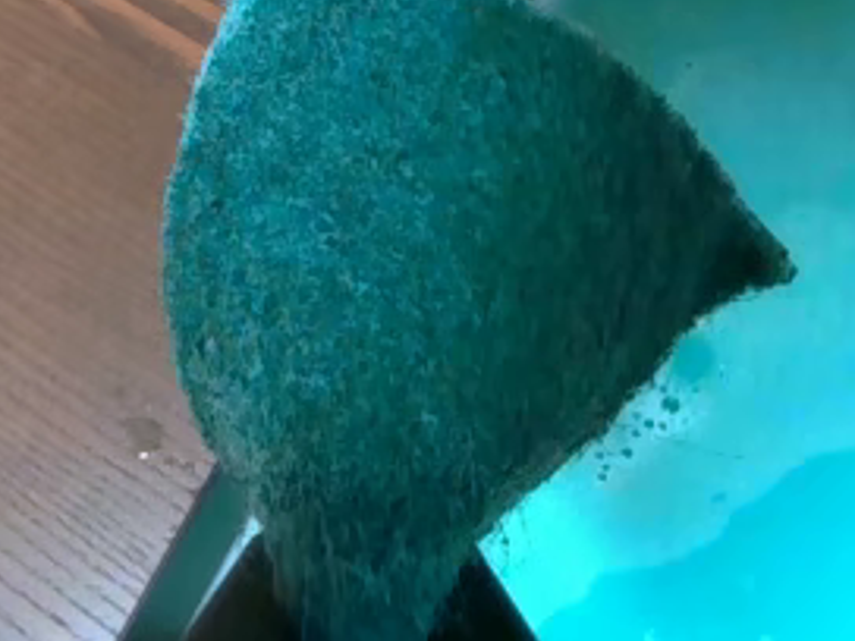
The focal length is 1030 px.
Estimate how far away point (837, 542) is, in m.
0.23
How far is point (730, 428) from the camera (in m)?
0.23
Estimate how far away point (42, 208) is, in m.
0.26
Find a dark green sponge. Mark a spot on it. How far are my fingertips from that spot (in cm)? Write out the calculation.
Where the fingertips would meet: at (349, 589), depth ≈ 9.5 cm
Dark green sponge: at (460, 230), depth ≈ 7.5 cm
Ahead = object depth − fingertip depth = 7.5 − 9.5 = -2.0 cm
Right of the fingertips ≈ 0.8 cm
Down from the fingertips ≈ -3.3 cm
Distance = √(ahead² + right² + down²) = √((-2.0)² + 0.8² + (-3.3)²) = 3.9 cm
